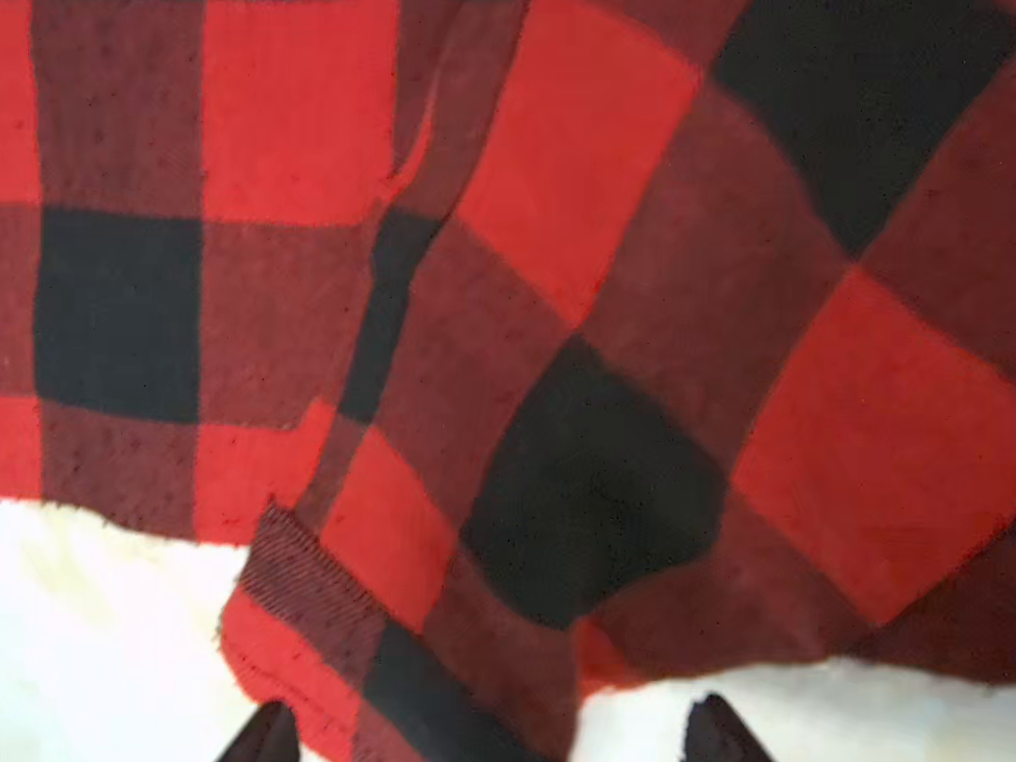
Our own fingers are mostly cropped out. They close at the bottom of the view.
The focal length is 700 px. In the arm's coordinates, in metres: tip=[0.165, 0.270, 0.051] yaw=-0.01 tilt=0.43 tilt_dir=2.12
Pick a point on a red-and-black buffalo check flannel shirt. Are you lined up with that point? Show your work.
Red-and-black buffalo check flannel shirt: at (751, 175)
Spot straight below the gripper: (527, 603)
Error right in the image ≈ 0.036 m
Error up in the image ≈ 0.072 m
Image right, in the arm's axes = (cos(yaw), sin(yaw)) = (cos(-0.01), sin(-0.01)) = (1.000, -0.010)
Image up, in the arm's axes = (-sin(yaw), cos(yaw)) = (0.010, 1.000)
Move = error right · image right + error up · image up = 0.036 · (1.000, -0.010) + 0.072 · (0.010, 1.000) = (0.037, 0.072) m
Goal = tip + move = (0.165, 0.270) + (0.037, 0.072) = (0.202, 0.342) m
Length of the move = √(0.037² + 0.072²) = 0.081 m
Lined up (within 0.02 m)? 0.081 ≥ 0.02, so no
